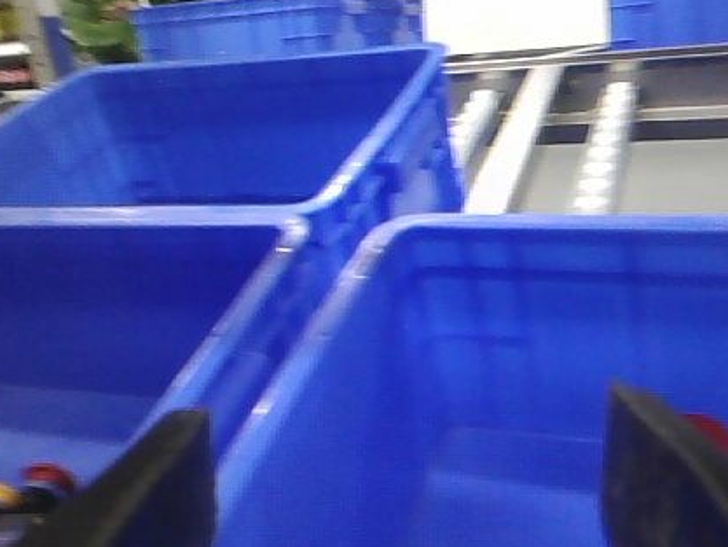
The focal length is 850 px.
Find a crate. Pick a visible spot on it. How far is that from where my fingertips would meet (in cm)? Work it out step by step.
Where the fingertips would meet: at (406, 460), depth ≈ 11.7 cm
Crate: at (276, 23), depth ≈ 151.7 cm
Forward = object depth - fingertip depth = 151.7 - 11.7 = 140.0 cm
Right of the fingertips ≈ -22.1 cm
Down from the fingertips ≈ -39.4 cm
Total distance = √(forward² + right² + down²) = √(140.0² + (-22.1)² + (-39.4)²) = 147.1 cm
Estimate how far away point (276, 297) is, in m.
0.47
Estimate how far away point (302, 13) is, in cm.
149.1
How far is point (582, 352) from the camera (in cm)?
49.2
